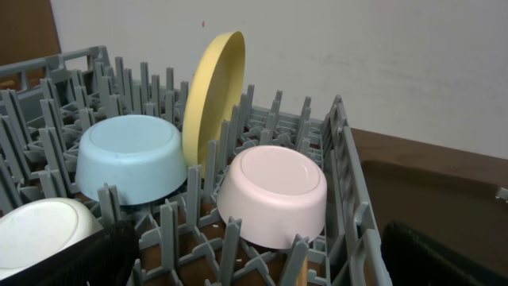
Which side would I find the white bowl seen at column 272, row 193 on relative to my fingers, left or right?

Right.

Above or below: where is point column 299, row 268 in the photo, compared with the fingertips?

Below.

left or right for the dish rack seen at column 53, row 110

Left.

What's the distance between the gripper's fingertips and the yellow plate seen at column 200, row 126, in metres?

0.183 metres.

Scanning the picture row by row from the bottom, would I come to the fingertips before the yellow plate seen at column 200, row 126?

Yes.

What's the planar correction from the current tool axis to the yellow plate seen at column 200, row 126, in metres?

0.056 metres to the left, 0.028 metres down.

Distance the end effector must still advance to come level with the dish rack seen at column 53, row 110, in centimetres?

27.4 centimetres.

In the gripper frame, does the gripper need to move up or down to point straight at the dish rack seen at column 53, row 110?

Down.

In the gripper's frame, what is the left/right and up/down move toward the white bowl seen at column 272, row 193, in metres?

0.015 metres to the right, 0.068 metres down.

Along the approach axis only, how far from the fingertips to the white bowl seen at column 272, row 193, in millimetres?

115 millimetres.

